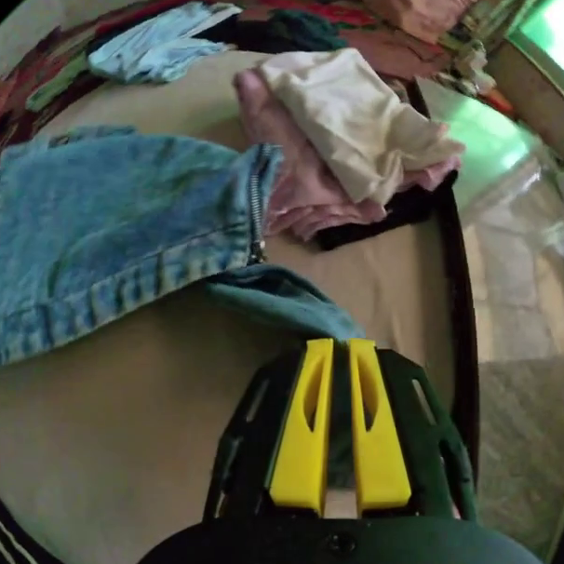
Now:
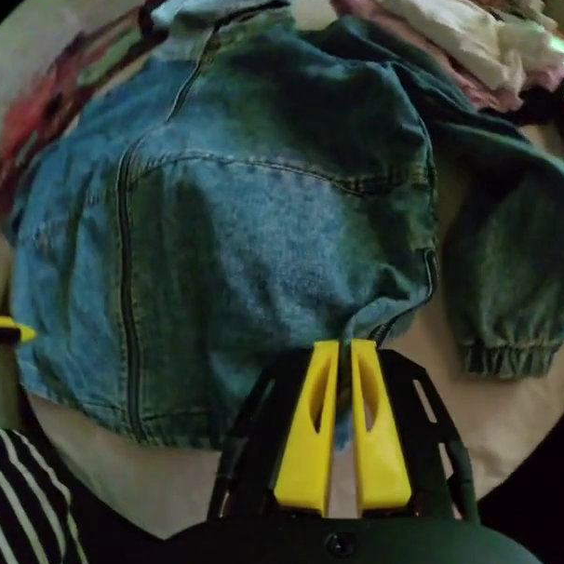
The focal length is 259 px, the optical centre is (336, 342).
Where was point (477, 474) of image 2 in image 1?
hidden
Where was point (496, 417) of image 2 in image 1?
[334, 505]
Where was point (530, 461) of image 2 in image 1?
hidden
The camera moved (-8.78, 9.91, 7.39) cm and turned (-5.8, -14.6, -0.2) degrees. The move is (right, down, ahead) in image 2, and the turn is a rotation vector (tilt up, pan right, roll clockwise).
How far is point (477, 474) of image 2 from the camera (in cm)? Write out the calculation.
Same point in image 1: hidden, so can't triangulate
Estimated depth ≈ 22.6 cm
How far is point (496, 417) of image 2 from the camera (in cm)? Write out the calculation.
Same point in image 1: (334, 505)
Lens distortion: too large to triangulate
Estimated depth ≈ 22.6 cm
